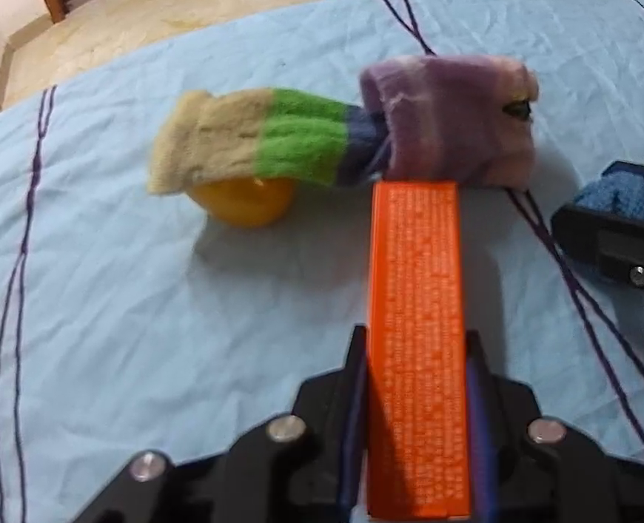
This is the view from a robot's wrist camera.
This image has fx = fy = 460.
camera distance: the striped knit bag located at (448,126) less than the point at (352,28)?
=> Yes.
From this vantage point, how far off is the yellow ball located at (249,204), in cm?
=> About 14.0 centimetres.
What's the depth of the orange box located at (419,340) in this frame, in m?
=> About 0.105 metres.
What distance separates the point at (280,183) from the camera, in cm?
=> About 13.9 centimetres.
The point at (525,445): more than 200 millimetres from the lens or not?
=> No.
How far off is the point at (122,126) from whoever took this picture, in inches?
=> About 7.6 inches.
